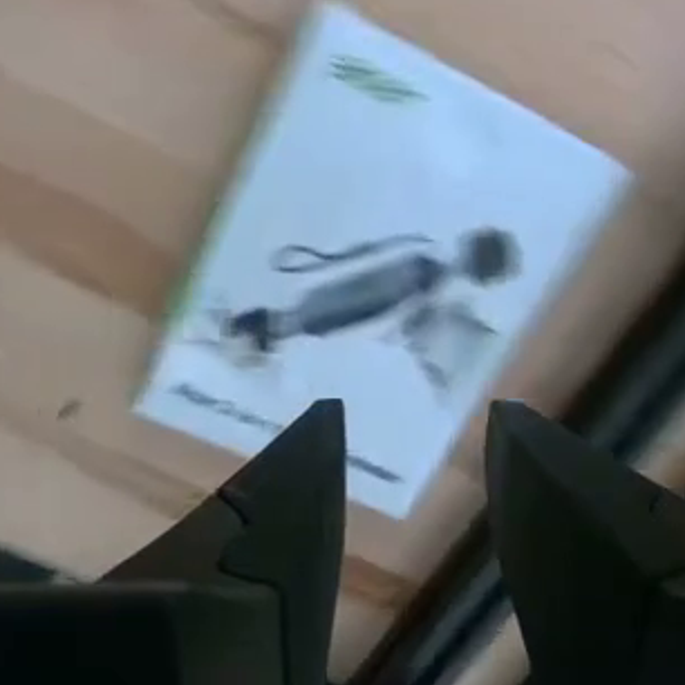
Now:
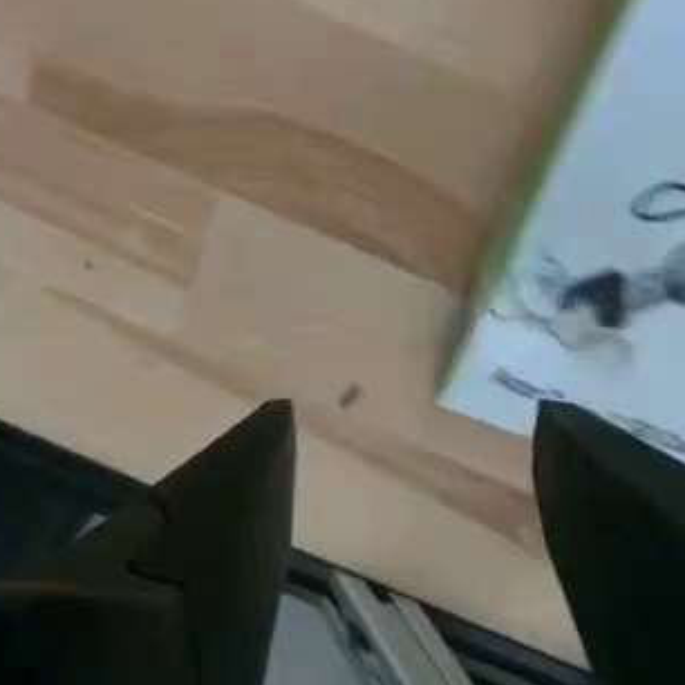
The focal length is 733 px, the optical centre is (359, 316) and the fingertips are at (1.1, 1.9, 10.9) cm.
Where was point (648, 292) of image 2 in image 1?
[288, 325]
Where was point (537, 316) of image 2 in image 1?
[210, 340]
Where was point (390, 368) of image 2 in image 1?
[97, 382]
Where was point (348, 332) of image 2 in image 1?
[65, 352]
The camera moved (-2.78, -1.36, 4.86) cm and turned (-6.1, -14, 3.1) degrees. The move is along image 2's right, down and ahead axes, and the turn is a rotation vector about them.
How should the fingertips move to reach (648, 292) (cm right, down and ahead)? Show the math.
Same point in image 1: (288, 325)
Lens distortion: small
Corrected for the turn = (288, 325) rotated by (6.1, 14, -3.1) degrees = (467, 245)
Shift in x = 467 - 648 = -181 px
Pixels from centre = 467 - 359 = 108 px
Depth = (focal length * move right - pixels from centre * move ahead) / shift = (733 * (-2.78) - 108 * 4.86) / (-181) = (-2037.74 - 524.88) / (-181) = -2562.62 / (-181) = 14.2 cm
Right of the camera = (x - centre x) * depth / focal length = (648 - 359) * 14.2 / 733 = 5.6 cm
Down from the camera = (y - centre y) * depth / focal length = (292 - 316) * 14.2 / 733 = -0.5 cm
Offset = (right, down, depth) - fingertips = (5.6, -0.5, 14.2) - (1.1, 1.9, 10.9) = (4.5, -2.4, 3.3) cm
If I closed now, would that point be between the fingertips? no
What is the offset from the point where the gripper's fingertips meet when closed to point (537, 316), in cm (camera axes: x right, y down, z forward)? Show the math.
Same point in image 1: (210, 340)
Lens distortion: small
Corrected for the turn = (210, 340) rotated by (6.1, 14, -3.1) degrees = (390, 265)
Shift in x = 390 - 537 = -147 px
Pixels from centre = 390 - 359 = 31 px
Depth = (focal length * move right - pixels from centre * move ahead) / shift = (733 * (-2.78) - 31 * 4.86) / (-147) = (-2037.74 - 150.66) / (-147) = -2188.4 / (-147) = 14.9 cm
Right of the camera = (x - centre x) * depth / focal length = (537 - 359) * 14.9 / 733 = 3.6 cm
Down from the camera = (y - centre y) * depth / focal length = (316 - 316) * 14.9 / 733 = 0.0 cm
Offset = (right, down, depth) - fingertips = (3.6, 0.0, 14.9) - (1.1, 1.9, 10.9) = (2.5, -1.9, 4.0) cm
If I closed now, would that point be between the fingertips? no
